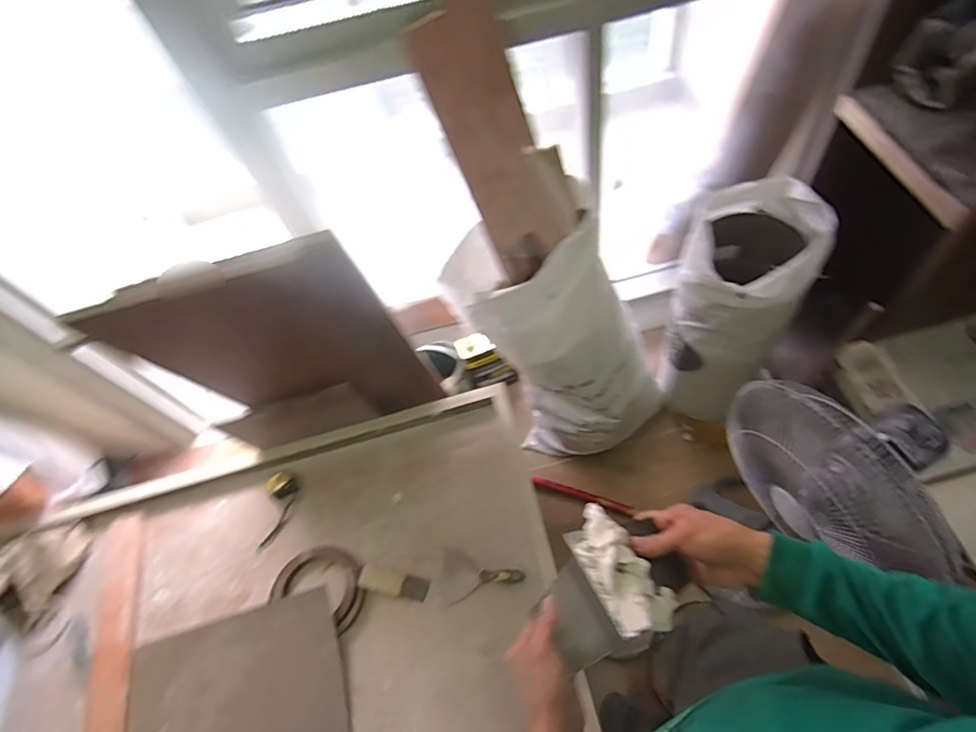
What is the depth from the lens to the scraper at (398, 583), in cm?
118.3
